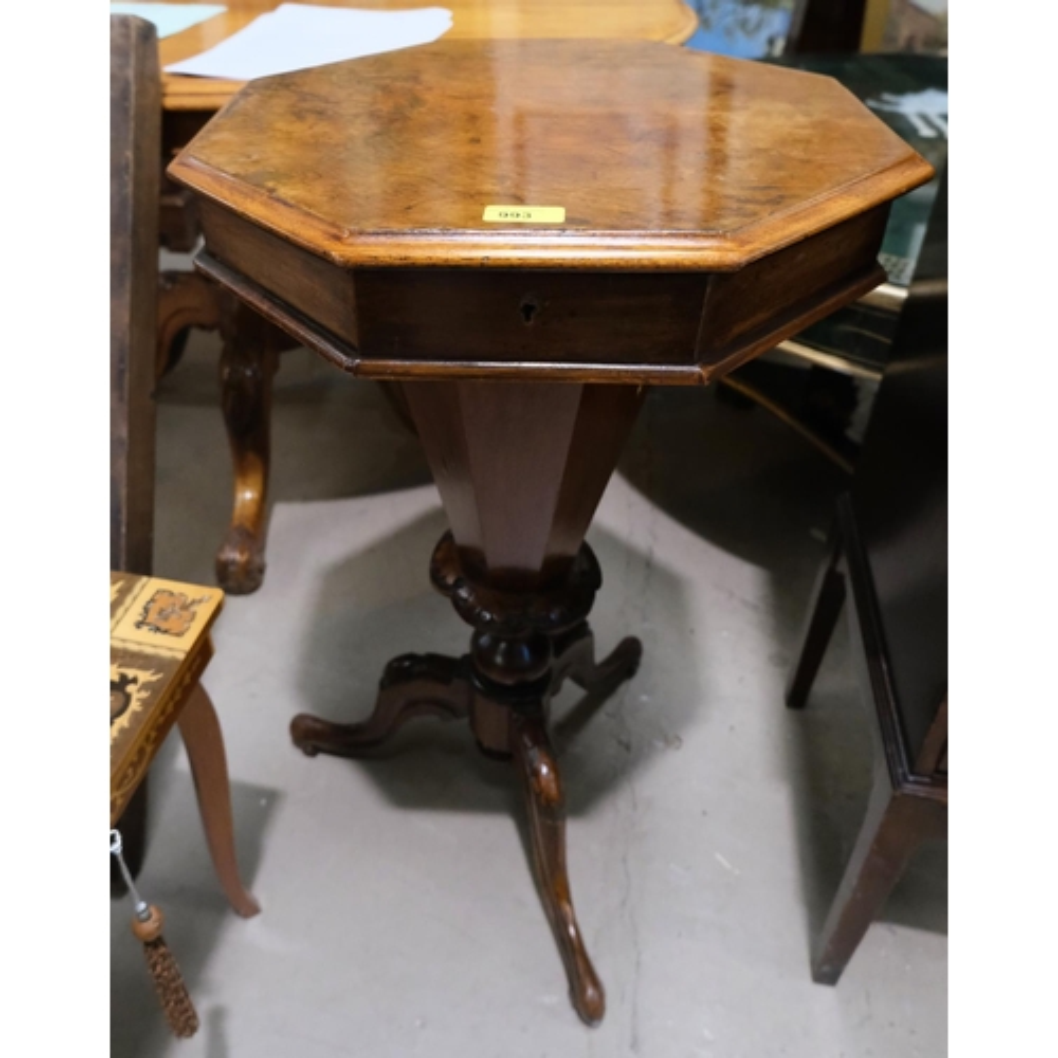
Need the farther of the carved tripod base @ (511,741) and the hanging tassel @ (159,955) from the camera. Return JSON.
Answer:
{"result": "carved tripod base"}
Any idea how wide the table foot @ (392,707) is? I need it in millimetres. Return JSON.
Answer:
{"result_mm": 54}
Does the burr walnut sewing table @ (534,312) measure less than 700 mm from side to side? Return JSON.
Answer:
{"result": true}
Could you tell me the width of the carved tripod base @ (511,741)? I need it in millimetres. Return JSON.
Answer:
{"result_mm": 344}
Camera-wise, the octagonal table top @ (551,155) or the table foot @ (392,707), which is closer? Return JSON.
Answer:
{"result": "octagonal table top"}
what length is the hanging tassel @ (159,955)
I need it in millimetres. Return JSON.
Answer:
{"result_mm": 144}
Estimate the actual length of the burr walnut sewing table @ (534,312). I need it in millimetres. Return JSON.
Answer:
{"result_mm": 598}
